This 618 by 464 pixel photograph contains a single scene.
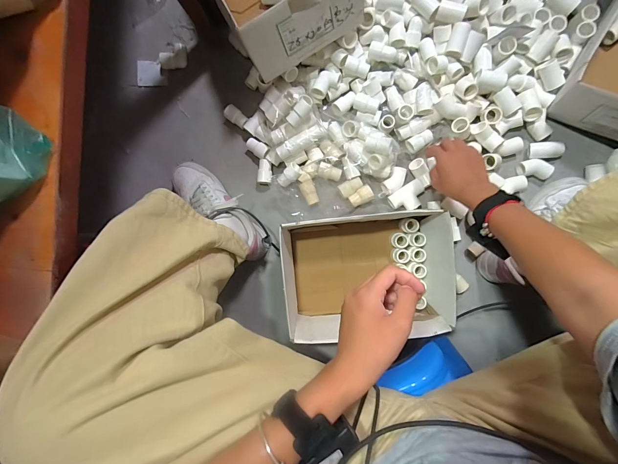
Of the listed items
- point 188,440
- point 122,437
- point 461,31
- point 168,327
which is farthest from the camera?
point 461,31

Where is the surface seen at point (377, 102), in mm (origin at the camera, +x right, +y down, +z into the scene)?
(137, -258, 602)

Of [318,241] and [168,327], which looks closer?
[168,327]

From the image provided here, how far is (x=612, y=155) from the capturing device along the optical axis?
2.023 ft

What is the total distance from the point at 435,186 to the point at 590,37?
0.425m

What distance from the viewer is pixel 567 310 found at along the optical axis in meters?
0.285

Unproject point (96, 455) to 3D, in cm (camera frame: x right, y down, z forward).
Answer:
(-17.4, 18.3, 24.8)

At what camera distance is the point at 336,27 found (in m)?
0.543

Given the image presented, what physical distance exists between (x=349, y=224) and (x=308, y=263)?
0.405 ft

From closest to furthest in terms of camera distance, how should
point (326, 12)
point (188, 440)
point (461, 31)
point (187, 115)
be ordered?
1. point (188, 440)
2. point (326, 12)
3. point (461, 31)
4. point (187, 115)

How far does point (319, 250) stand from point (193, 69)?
498 mm

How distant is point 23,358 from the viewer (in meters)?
0.267

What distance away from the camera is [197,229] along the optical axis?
0.484m

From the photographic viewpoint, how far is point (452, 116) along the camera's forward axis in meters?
0.601

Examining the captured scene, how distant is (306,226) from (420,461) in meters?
0.435

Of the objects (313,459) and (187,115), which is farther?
(187,115)

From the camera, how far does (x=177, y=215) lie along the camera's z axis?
0.465 m

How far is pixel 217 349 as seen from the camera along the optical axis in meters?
0.333

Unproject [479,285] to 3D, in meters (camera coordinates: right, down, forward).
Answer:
(0.368, 0.116, 0.654)

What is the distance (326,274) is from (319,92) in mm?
381

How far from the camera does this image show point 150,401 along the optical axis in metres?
0.276

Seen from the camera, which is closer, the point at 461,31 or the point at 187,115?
the point at 461,31

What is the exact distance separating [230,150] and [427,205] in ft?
1.468
